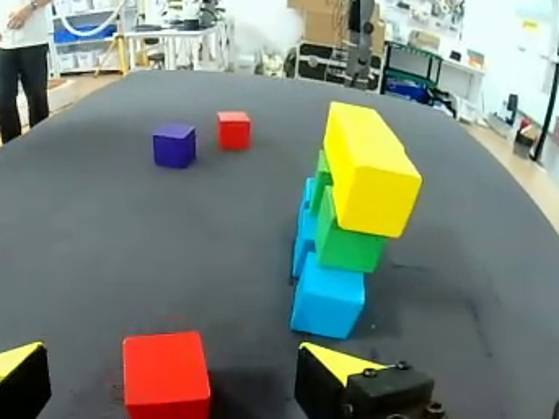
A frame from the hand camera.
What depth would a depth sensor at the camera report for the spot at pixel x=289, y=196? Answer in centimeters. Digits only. 28.0
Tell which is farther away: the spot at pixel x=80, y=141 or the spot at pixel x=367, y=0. spot at pixel x=367, y=0
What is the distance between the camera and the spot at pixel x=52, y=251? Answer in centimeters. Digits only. 18.3
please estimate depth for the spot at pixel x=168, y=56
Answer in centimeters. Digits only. 260.1
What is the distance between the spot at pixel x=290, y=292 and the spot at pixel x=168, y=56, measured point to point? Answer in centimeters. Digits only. 289.9
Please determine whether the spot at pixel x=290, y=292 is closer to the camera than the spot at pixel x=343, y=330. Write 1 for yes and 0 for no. 0
